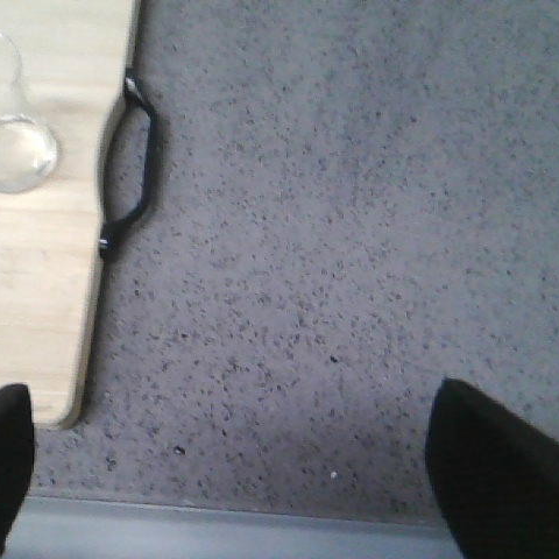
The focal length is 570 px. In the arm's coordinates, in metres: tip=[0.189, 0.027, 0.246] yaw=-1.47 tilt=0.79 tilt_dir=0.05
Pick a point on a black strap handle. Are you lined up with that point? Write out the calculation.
Black strap handle: at (113, 232)
Where the gripper would land if lowered straight down: (230, 478)
Gap right in the picture ≈ -0.055 m
Gap up in the picture ≈ 0.114 m
Picture right, in the arm's axes = (cos(yaw), sin(yaw)) = (cos(-1.47), sin(-1.47)) = (0.101, -0.995)
Picture up, in the arm's axes = (-sin(yaw), cos(yaw)) = (0.995, 0.101)
Move = gap right · picture right + gap up · picture up = -0.055 · (0.101, -0.995) + 0.114 · (0.995, 0.101) = (0.108, 0.066) m
New position = tip + move = (0.189, 0.027) + (0.108, 0.066) = (0.297, 0.093) m
Length of the move = √(0.108² + 0.066²) = 0.127 m
Lined up (within 0.02 m)? 0.127 ≥ 0.02, so no
